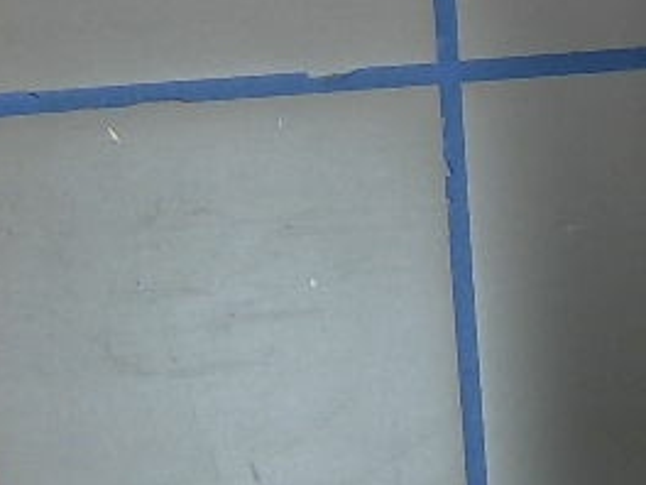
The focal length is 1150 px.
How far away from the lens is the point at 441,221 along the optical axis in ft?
1.723

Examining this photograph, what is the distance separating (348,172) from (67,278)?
0.141 m

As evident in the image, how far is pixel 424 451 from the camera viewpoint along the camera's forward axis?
21.22 inches

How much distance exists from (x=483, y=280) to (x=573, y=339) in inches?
1.99

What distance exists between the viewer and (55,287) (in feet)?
1.823

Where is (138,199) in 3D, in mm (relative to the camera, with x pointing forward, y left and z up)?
(545, 84, 20)

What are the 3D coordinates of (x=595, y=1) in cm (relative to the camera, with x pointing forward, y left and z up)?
(50.3, -12.1, 10.8)

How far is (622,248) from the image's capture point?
1.687ft

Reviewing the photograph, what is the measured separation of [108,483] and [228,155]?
169mm

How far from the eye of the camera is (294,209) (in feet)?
1.753

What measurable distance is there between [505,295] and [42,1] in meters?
0.248

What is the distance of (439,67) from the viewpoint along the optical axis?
1.696 feet

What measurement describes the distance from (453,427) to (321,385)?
6.5 cm

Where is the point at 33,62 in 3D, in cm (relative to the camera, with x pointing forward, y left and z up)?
(54.4, 13.0, 8.2)

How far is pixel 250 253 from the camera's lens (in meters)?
0.540

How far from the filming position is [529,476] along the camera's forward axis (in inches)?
20.98

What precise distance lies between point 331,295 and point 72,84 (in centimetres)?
15.2

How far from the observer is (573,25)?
50.6 centimetres
